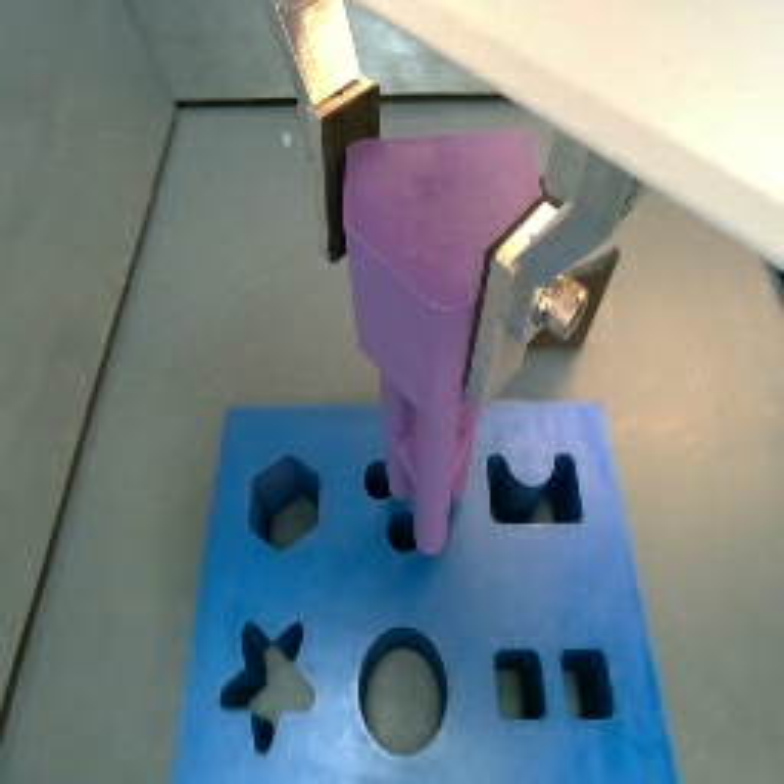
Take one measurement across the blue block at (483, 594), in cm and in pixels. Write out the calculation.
Physical span: about 22.6 cm
Edge pixels: (200, 594), (638, 594)
Span in pixels = 638 - 200 = 438 px
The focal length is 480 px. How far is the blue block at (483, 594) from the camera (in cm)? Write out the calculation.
Depth = focal length * physical span / span in pixels = 480 * 22.6 / 438 = 24.8 cm
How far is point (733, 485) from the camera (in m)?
0.317
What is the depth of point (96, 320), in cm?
36.8
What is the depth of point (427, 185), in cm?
15.5
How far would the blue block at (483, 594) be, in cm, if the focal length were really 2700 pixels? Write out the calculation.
Depth = focal length * physical span / span in pixels = 2700 * 22.6 / 438 = 139.3 cm
